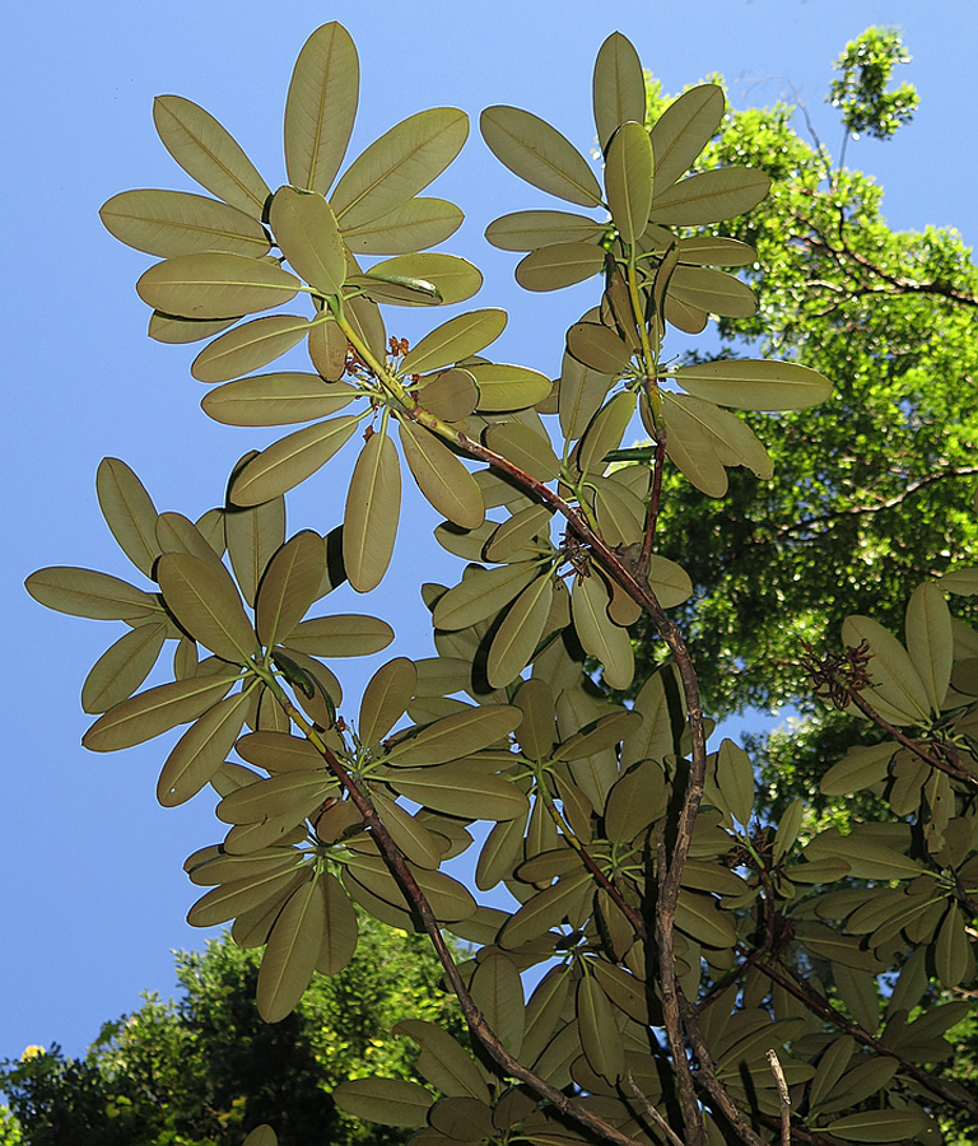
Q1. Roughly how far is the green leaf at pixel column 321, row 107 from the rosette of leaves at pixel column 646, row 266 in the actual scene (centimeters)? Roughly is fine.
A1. 31 centimeters

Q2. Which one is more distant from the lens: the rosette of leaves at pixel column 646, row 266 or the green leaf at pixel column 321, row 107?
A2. The rosette of leaves

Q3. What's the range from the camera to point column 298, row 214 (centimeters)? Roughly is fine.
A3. 95 centimeters

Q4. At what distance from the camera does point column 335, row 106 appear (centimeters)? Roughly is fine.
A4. 105 centimeters

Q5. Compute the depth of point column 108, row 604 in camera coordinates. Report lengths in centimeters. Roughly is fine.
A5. 121 centimeters

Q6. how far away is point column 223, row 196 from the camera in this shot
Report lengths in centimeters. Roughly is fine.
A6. 108 centimeters

